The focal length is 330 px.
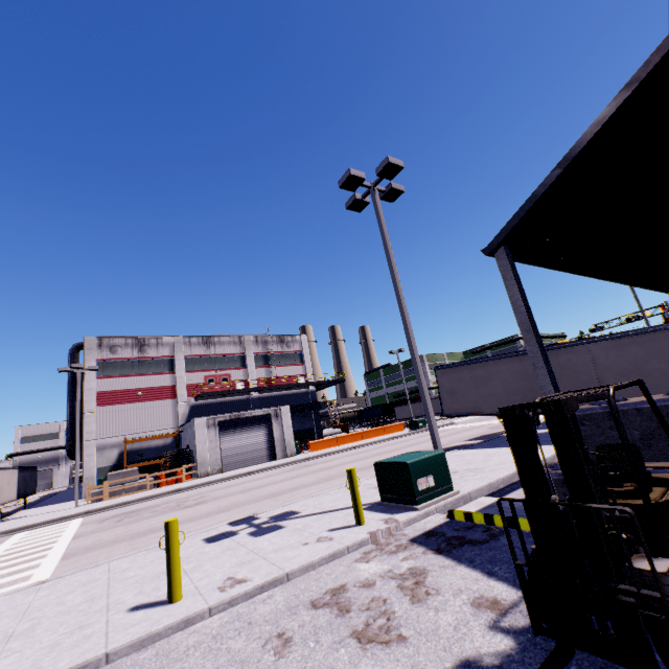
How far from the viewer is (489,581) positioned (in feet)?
14.6

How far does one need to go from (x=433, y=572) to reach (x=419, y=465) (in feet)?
10.5

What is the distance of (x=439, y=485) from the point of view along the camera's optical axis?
27.0 ft

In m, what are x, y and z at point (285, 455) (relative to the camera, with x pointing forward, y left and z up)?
(31.98, 4.65, -11.54)

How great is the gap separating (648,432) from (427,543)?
3916mm

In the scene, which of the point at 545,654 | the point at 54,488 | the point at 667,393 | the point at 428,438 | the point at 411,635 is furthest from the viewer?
the point at 54,488

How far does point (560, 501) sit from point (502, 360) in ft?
46.2

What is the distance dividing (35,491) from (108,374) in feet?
51.2

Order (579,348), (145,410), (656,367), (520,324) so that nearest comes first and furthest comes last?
(520,324) < (656,367) < (579,348) < (145,410)

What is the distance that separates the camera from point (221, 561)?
673cm

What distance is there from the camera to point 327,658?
358 cm

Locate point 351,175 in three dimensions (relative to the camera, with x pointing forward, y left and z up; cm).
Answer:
(1063, -55, 507)

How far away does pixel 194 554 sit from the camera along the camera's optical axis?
7.53 m

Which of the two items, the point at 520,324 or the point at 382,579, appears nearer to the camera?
the point at 382,579

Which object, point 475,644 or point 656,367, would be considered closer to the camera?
point 475,644

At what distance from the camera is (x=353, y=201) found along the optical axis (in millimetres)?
11914

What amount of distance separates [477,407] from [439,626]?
1465cm

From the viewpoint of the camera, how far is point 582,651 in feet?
9.93

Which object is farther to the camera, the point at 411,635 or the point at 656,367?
the point at 656,367

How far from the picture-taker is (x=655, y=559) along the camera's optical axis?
2.83 m

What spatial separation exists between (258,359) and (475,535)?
38.3 m

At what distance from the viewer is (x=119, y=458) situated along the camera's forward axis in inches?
1246

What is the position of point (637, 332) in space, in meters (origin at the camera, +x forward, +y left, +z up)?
(11.83, -10.70, 0.06)
